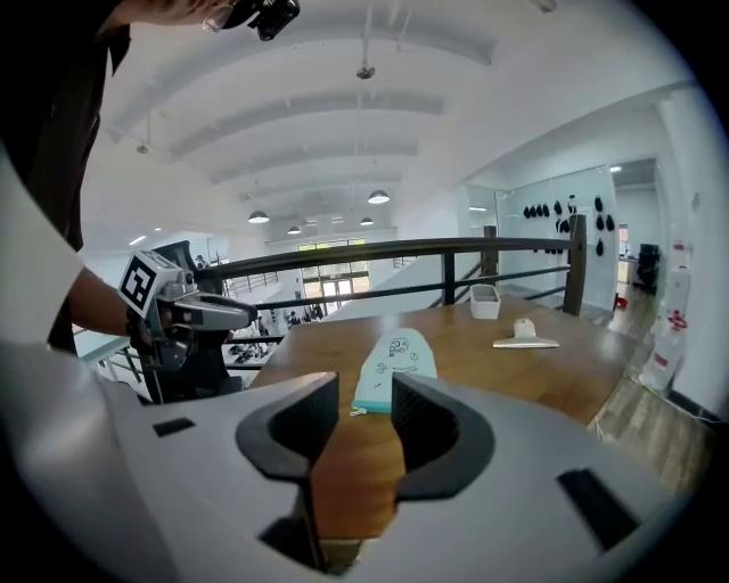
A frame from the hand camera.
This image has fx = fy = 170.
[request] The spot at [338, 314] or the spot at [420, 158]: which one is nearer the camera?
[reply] the spot at [338, 314]
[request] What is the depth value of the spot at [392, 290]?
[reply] ~84 centimetres
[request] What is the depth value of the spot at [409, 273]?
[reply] ~241 centimetres
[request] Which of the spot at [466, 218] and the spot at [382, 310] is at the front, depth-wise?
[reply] the spot at [382, 310]
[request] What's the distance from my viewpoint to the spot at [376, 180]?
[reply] ~501 centimetres
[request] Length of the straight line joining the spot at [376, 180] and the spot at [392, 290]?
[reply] ~543 centimetres
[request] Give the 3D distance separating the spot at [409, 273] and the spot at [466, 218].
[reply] ~210 centimetres
